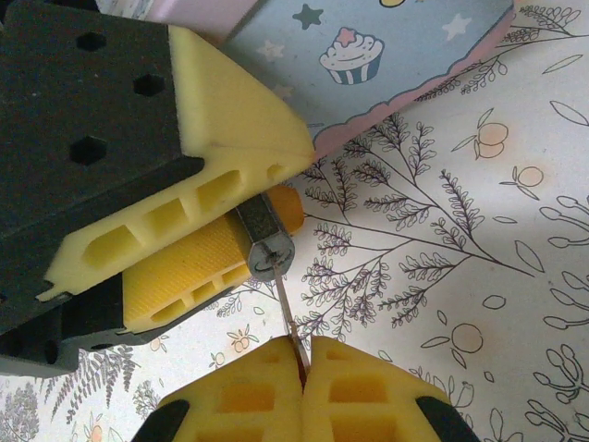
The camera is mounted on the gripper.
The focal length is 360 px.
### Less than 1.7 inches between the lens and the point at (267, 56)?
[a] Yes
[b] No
b

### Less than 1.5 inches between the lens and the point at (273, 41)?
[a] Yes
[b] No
b

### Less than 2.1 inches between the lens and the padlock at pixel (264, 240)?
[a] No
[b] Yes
a

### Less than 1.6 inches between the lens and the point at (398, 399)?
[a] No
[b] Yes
a

